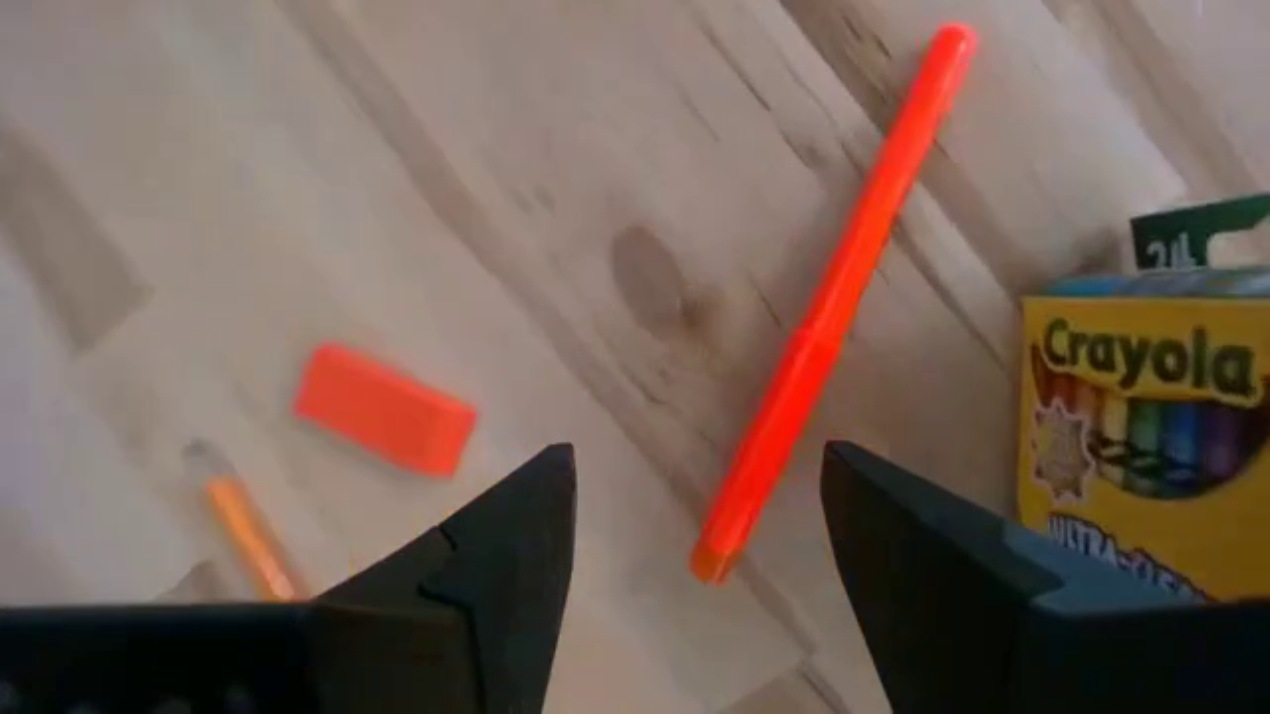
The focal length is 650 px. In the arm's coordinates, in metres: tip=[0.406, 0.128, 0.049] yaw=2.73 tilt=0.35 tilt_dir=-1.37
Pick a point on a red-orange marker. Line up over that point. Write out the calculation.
Red-orange marker: pixel (814, 346)
Going straight down, the gripper lands at: (733, 419)
Error right in the image: about 0.019 m
Error up in the image: about 0.018 m
Image right, in the arm's axes = (cos(yaw), sin(yaw)) = (cos(2.73), sin(2.73)) = (-0.916, 0.400)
Image up, in the arm's axes = (-sin(yaw), cos(yaw)) = (-0.400, -0.916)
Move = error right * image right + error up * image up = 0.019 * (-0.916, 0.400) + 0.018 * (-0.400, -0.916) = (-0.025, -0.009) m
Target = tip + move = (0.406, 0.128) + (-0.025, -0.009) = (0.381, 0.119) m
Distance to move = sqrt((-0.025)^2 + (-0.009)^2) = 0.027 m
Already lined up (within 0.02 m)? 0.027 >= 0.02, so no
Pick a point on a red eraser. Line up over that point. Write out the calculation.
Red eraser: pixel (360, 397)
Going straight down, the gripper lands at: (733, 419)
Error right in the image: about -0.098 m
Error up in the image: about 0.003 m
Image right, in the arm's axes = (cos(yaw), sin(yaw)) = (cos(2.73), sin(2.73)) = (-0.916, 0.400)
Image up, in the arm's axes = (-sin(yaw), cos(yaw)) = (-0.400, -0.916)
Move = error right * image right + error up * image up = -0.098 * (-0.916, 0.400) + 0.003 * (-0.400, -0.916) = (0.089, -0.042) m
Target = tip + move = (0.406, 0.128) + (0.089, -0.042) = (0.495, 0.086) m
Distance to move = sqrt(0.089^2 + (-0.042)^2) = 0.098 m
Already lined up (within 0.02 m)? 0.098 >= 0.02, so no
